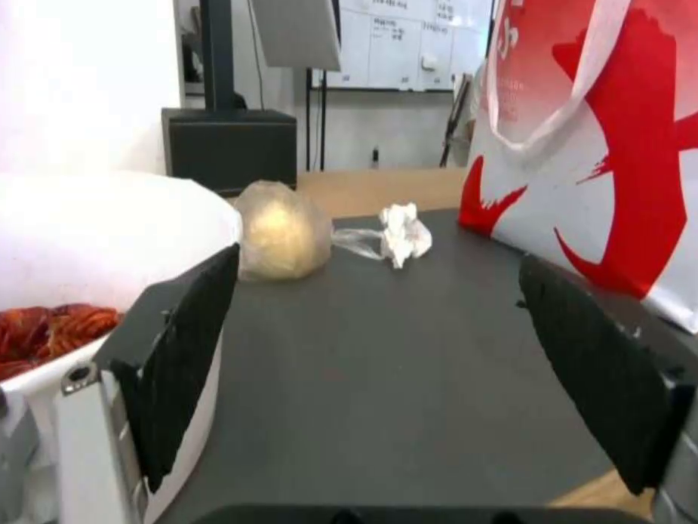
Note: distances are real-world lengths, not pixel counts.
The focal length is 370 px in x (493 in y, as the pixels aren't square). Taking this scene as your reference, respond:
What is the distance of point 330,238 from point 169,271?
17.7 centimetres

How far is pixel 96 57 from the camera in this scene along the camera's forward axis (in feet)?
1.933

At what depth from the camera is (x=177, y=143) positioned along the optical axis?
52.2cm

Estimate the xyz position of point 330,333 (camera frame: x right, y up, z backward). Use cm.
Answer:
(-1.5, -4.4, -29.9)

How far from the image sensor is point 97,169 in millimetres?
627

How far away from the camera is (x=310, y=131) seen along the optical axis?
275.0 cm

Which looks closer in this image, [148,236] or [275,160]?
[148,236]

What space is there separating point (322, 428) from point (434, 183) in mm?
588

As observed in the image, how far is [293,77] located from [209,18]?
6.905ft

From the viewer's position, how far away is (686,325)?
32.4 centimetres

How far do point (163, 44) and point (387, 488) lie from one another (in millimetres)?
656

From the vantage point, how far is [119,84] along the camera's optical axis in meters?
0.610

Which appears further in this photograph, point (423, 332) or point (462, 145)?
point (462, 145)

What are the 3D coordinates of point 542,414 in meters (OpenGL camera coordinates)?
(0.126, -0.075, -0.236)

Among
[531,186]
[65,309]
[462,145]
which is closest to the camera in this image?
[65,309]

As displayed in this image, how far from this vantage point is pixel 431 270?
0.402m

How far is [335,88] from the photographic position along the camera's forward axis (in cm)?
278.3

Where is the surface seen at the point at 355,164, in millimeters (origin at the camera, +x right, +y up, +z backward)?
(61, 645, -3215)

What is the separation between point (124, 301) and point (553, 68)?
16.35 inches

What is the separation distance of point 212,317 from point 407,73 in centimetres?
311.5

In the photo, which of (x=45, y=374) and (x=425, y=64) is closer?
(x=45, y=374)

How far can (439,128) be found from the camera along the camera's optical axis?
3416 millimetres

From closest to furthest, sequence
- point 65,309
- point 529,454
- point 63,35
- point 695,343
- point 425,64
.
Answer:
point 529,454 → point 65,309 → point 695,343 → point 63,35 → point 425,64
